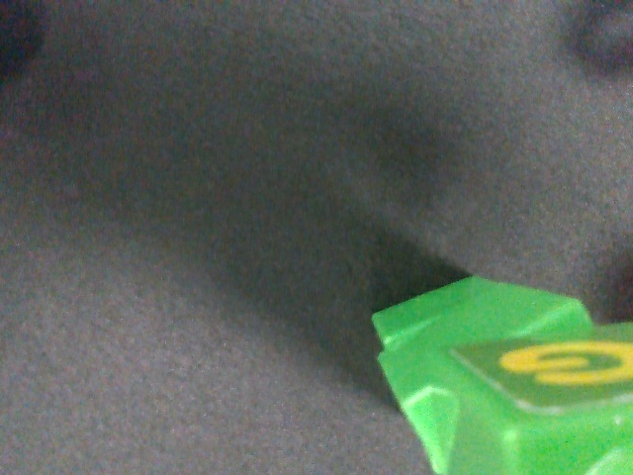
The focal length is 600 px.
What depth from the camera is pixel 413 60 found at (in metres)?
0.165

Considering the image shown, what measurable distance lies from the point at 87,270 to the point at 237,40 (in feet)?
0.250

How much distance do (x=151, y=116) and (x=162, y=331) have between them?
60 mm

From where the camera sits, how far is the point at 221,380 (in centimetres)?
16.6

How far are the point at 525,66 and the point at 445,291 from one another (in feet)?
0.213

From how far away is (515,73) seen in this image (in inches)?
6.48

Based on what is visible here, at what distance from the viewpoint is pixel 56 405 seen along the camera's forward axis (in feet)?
0.551

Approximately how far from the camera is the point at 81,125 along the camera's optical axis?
168mm

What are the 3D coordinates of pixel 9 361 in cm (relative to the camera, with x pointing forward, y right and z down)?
(16.8, -8.5, 3.4)

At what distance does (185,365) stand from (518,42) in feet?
0.417

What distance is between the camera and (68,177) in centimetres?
16.8

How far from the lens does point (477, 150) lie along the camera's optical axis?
0.165 metres

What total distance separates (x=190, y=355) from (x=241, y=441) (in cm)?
2.8

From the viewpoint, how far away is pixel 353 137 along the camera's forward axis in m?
0.166

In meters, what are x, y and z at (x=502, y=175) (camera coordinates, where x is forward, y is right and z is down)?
(0.165, 0.050, -0.017)

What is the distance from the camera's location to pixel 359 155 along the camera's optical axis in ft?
0.544

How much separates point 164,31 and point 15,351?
0.098m

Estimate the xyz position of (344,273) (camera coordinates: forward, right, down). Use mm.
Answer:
(166, 7, 10)
